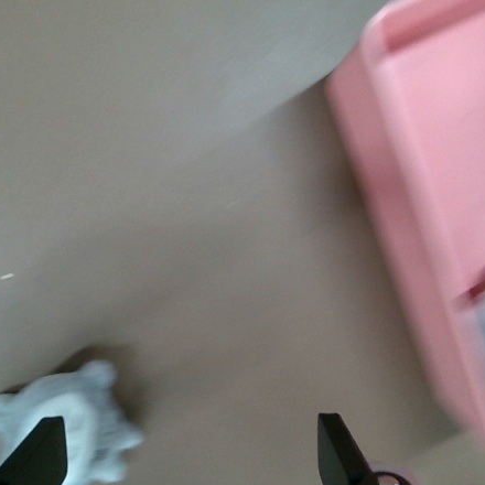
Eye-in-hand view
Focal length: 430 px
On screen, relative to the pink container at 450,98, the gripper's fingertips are lower.
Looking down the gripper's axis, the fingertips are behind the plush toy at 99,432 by 0.16 m.
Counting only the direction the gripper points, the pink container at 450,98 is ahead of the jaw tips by 0.18 m.
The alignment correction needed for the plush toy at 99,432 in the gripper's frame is 0.08 m left and 0.09 m down.
